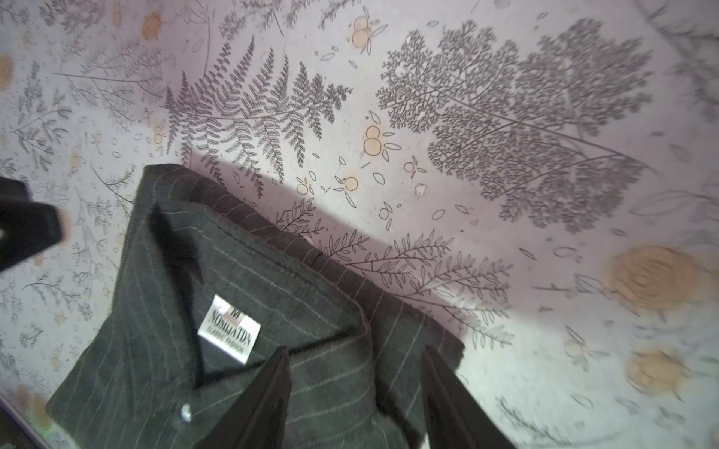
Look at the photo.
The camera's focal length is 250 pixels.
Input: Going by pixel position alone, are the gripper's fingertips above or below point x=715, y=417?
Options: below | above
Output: above
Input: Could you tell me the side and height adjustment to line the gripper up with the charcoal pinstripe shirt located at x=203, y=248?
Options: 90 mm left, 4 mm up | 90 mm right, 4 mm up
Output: 90 mm left, 4 mm up
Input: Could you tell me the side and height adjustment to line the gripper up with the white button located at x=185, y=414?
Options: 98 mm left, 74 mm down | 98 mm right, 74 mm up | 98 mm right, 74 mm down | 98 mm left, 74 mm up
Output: 98 mm left, 74 mm down
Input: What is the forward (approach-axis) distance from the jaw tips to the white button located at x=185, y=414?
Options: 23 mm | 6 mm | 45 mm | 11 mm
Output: 23 mm
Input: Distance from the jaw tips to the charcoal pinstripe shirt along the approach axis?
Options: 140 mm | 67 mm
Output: 67 mm
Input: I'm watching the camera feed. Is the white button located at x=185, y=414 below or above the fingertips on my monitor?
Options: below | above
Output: below
